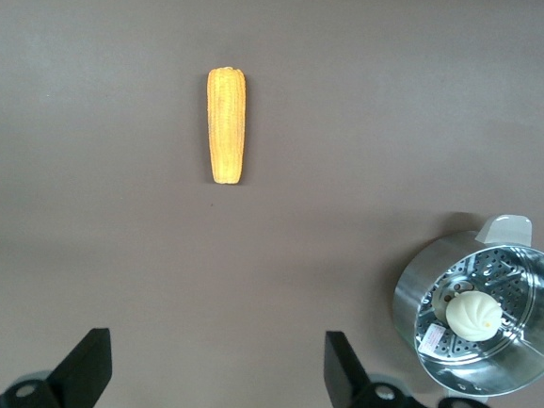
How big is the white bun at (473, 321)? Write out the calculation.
True span ≈ 7.7 cm
Edge pixels: (473, 290), (473, 341)
Span in pixels = 341 − 290 = 51 px
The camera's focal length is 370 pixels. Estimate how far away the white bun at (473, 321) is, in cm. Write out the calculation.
Distance = focal length × true span / span in pixels = 370 × 7.7 / 51 = 55.9 cm
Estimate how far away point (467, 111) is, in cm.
53.2
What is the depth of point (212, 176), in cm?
54.0
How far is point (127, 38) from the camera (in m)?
0.49
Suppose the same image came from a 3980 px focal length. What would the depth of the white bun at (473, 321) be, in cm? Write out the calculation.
Distance = focal length × true span / span in pixels = 3980 × 7.7 / 51 = 600.9 cm
